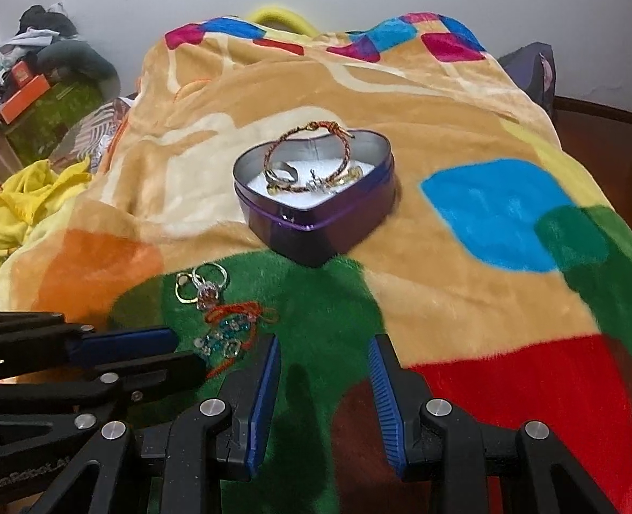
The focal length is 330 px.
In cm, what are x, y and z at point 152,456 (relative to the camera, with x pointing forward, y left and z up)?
(6.2, 4.0, -4.8)

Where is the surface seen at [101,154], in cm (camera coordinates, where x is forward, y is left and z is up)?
(59.0, 46.8, 22.5)

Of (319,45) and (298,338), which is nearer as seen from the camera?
(298,338)

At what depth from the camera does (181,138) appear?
1.027ft

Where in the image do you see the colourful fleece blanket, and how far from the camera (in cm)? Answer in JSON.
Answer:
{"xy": [492, 208], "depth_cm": 18.0}

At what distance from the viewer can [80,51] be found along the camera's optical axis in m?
1.09

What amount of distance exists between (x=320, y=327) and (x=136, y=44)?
179.4cm

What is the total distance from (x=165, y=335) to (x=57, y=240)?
144 mm

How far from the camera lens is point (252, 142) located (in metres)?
0.29

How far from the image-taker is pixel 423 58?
548 mm

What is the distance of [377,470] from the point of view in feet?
0.34

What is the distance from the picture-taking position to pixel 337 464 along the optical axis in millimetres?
109

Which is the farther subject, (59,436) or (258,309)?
(258,309)

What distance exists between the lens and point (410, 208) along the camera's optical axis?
0.639 feet

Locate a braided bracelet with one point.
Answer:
[309,134]

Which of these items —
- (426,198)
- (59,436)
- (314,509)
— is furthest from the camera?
(426,198)

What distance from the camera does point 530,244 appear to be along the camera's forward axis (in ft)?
0.51

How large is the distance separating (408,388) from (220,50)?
65.8 cm

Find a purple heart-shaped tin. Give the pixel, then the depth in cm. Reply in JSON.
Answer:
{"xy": [320, 225], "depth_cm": 15.8}

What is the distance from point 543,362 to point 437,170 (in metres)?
0.15
